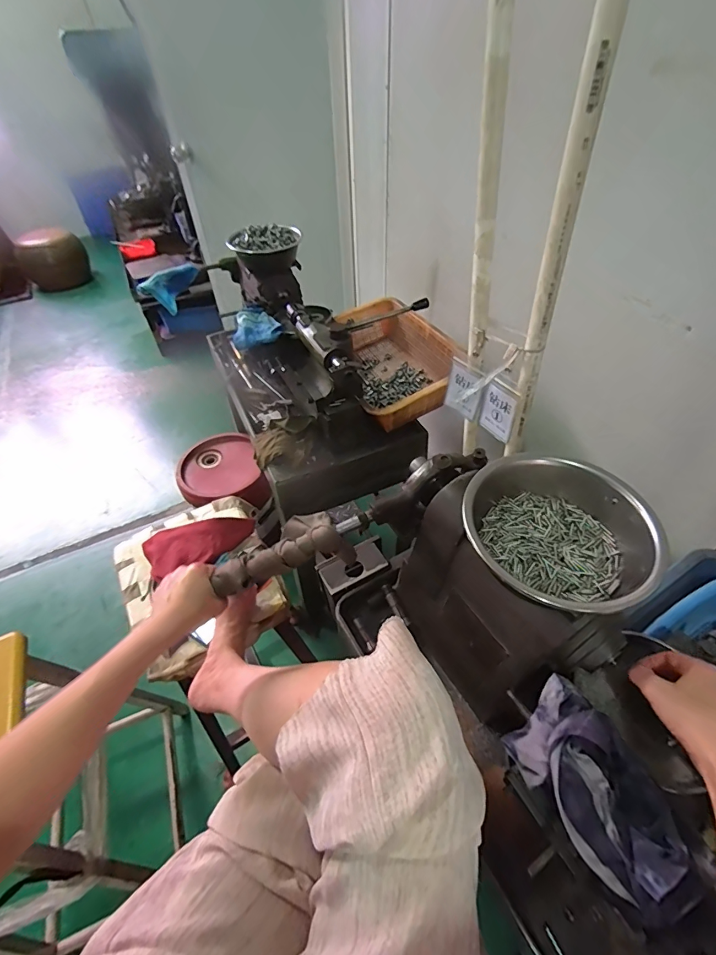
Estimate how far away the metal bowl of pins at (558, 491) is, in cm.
41.8
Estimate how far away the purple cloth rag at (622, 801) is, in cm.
35.6
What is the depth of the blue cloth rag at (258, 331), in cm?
93.6
